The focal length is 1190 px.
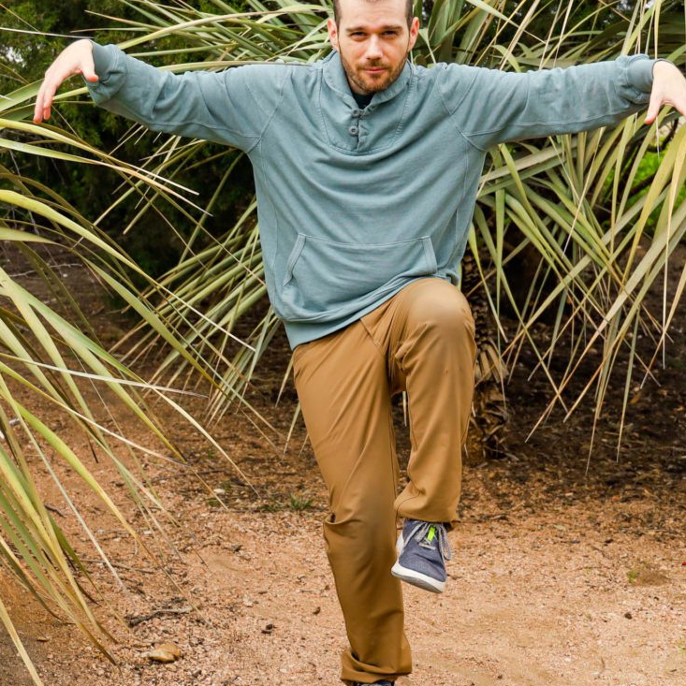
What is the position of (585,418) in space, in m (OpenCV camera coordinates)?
(1.08, 0.34, 5.30)

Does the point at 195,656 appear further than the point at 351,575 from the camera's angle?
Yes

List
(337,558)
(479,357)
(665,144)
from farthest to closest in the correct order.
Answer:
(665,144), (479,357), (337,558)

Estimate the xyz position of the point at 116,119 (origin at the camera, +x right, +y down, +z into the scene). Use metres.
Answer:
(-0.96, -0.95, 5.01)

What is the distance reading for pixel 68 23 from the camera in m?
5.27

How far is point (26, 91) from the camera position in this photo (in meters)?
2.60

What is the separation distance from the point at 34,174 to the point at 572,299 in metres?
2.74

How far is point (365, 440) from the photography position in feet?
8.57

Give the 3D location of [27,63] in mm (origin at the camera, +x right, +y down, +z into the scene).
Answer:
(-1345, -1193, 5055)

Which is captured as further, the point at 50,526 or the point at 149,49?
the point at 149,49

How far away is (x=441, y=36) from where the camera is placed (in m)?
4.09

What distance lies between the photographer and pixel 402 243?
2.65m

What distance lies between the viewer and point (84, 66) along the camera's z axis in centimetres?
245

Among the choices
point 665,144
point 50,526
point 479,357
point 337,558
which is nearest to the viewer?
point 50,526

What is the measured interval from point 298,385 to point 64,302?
61 cm

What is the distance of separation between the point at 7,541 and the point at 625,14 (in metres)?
3.07

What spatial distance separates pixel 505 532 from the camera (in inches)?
166

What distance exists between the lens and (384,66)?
261cm

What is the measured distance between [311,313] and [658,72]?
0.91 metres

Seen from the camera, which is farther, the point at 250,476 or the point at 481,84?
the point at 250,476

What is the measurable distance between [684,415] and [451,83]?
302 centimetres

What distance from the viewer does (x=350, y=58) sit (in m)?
2.63

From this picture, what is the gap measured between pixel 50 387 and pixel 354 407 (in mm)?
672
